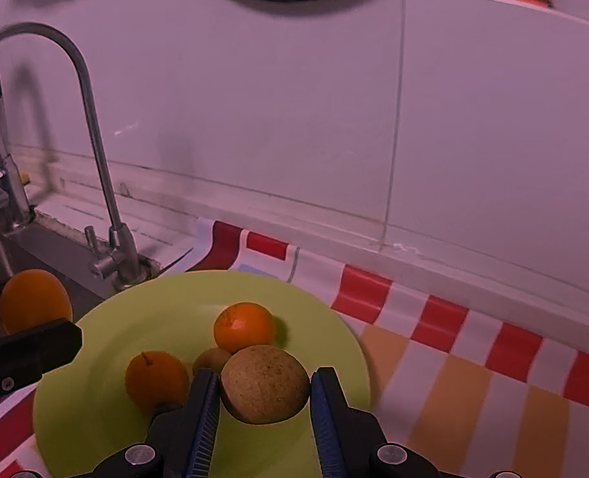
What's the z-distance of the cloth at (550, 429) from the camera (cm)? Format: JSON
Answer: {"answer_cm": 21.3}
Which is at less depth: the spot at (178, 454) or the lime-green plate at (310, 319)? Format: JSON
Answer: {"answer": "spot at (178, 454)"}
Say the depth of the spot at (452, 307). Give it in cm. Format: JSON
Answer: {"answer_cm": 29.2}
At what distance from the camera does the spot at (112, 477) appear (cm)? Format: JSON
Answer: {"answer_cm": 5.9}
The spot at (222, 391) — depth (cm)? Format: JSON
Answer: {"answer_cm": 11.1}
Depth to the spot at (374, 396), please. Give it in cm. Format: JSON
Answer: {"answer_cm": 24.7}
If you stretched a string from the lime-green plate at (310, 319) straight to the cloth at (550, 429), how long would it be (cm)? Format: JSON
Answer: {"answer_cm": 19.7}
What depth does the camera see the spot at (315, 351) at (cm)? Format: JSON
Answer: {"answer_cm": 26.2}
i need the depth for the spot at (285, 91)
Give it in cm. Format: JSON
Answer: {"answer_cm": 30.3}
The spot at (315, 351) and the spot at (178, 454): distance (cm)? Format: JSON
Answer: {"answer_cm": 19.8}
